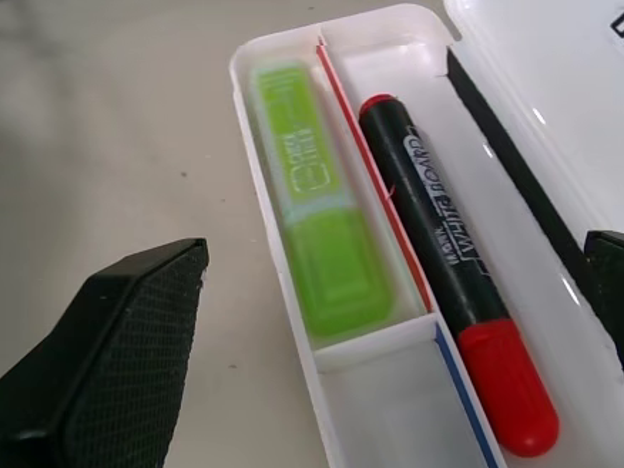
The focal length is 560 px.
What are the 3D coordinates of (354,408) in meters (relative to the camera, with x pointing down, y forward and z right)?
(0.050, 0.164, 0.012)

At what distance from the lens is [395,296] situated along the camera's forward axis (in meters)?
0.174

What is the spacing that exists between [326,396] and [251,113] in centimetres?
11.3

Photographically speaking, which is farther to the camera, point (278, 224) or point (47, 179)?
point (47, 179)

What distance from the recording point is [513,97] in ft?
0.646

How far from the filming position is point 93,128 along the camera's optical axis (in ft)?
0.798

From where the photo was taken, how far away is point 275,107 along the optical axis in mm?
212

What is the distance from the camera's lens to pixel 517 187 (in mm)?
192

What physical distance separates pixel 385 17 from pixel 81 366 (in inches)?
8.20

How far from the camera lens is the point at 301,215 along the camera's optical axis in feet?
0.606

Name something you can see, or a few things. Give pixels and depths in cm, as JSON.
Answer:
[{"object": "red marker", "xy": [456, 269], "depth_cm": 16.5}, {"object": "green marker", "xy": [318, 218], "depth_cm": 18.3}]

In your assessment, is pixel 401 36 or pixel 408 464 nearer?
pixel 408 464

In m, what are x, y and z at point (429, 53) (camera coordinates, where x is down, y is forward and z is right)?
(-0.078, 0.235, 0.050)

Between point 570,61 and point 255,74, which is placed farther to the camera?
point 255,74

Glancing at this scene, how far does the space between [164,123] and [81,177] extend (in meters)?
0.039

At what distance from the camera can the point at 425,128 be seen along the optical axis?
0.216 m

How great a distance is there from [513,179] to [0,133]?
8.41 inches

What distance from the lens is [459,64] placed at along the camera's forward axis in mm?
214
